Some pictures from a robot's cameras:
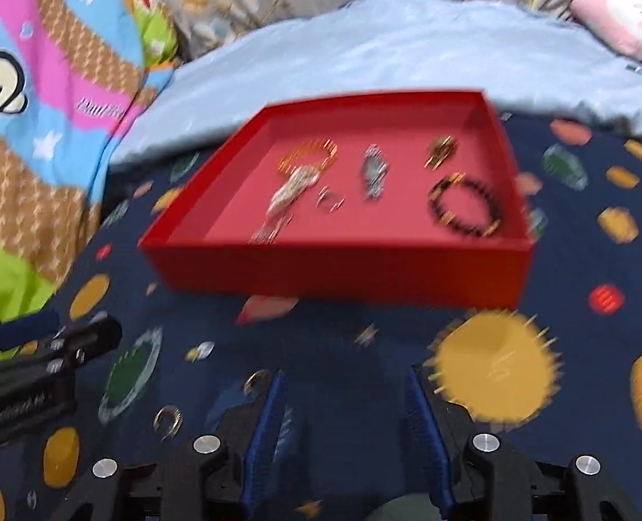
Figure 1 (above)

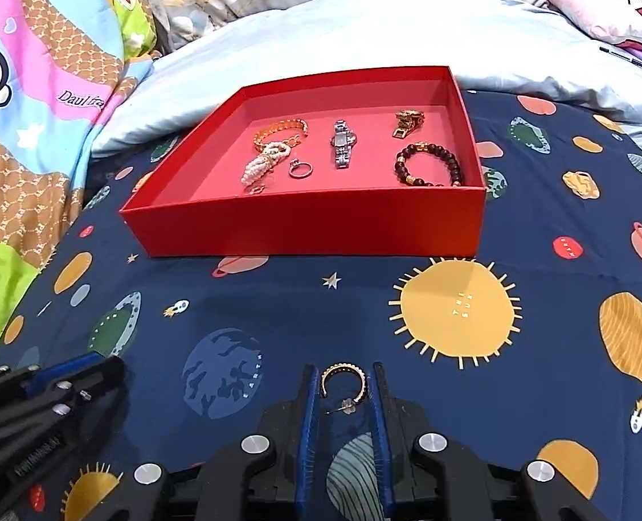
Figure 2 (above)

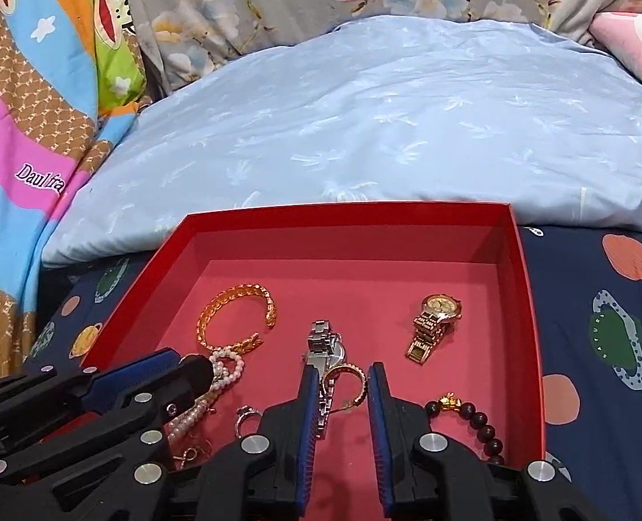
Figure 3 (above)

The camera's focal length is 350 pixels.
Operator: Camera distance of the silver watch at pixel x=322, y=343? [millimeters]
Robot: about 189 millimetres
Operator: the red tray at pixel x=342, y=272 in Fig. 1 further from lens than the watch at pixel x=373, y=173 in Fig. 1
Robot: no
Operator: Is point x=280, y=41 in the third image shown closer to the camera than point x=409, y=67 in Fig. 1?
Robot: no
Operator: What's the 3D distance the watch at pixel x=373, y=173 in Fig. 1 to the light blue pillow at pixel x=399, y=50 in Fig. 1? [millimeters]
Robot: about 387 millimetres
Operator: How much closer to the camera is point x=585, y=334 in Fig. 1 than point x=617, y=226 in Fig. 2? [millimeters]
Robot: 35 millimetres
